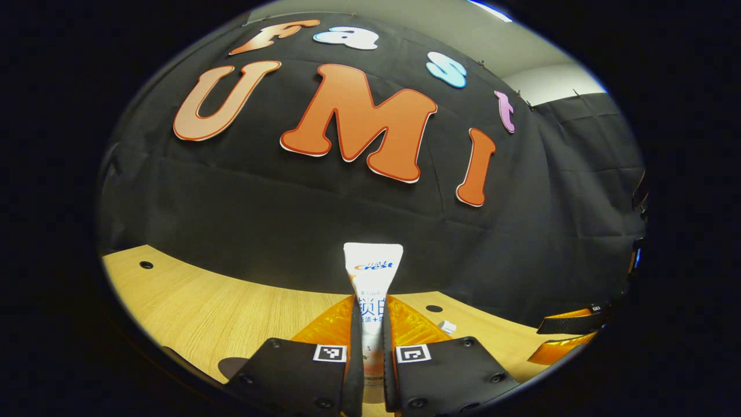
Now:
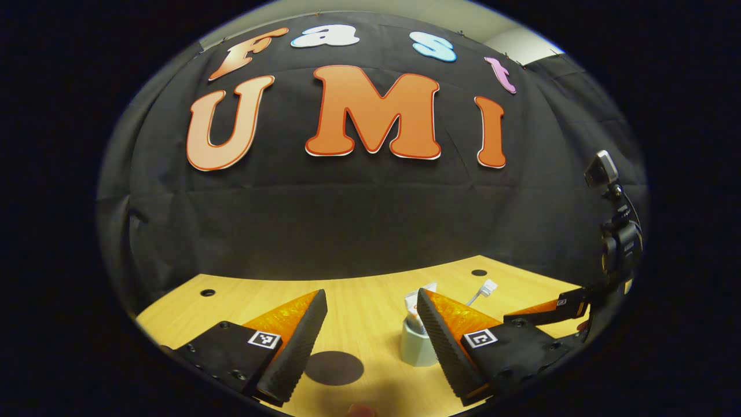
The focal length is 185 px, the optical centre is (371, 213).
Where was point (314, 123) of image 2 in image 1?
[298, 116]
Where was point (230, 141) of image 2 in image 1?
[214, 115]
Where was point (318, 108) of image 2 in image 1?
[308, 102]
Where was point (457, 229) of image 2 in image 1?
[418, 259]
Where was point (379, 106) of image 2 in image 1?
[369, 115]
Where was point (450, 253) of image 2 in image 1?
[405, 284]
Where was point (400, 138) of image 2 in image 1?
[381, 152]
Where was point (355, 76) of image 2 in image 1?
[357, 80]
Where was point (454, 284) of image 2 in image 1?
hidden
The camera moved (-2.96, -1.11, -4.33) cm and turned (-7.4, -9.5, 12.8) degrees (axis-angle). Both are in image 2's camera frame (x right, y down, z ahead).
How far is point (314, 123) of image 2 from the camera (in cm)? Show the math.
Match in image 1: (298, 116)
Lens distortion: too large to triangulate
Depth ≈ 40.7 cm
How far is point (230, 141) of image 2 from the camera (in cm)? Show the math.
Match in image 1: (214, 115)
Lens distortion: too large to triangulate
Depth ≈ 35.5 cm
